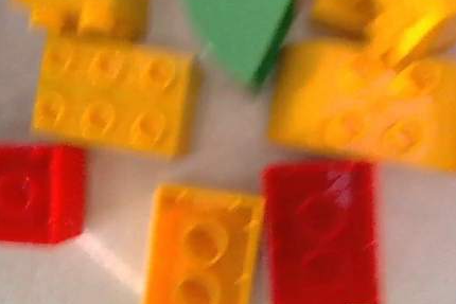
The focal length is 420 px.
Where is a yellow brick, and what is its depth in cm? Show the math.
Pixel: (108, 92)
Edges: (40, 82), (193, 107)
Apparent size = sqrt((193 - 40)^2 + (107 - 82)^2) = 155 px
True size: about 4.8 cm
Depth = focal length * true size / apparent size = 420 * 4.8 / 155 = 13.0 cm
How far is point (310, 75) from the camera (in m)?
0.12
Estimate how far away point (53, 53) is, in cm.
12.7
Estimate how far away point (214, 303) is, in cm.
12.4
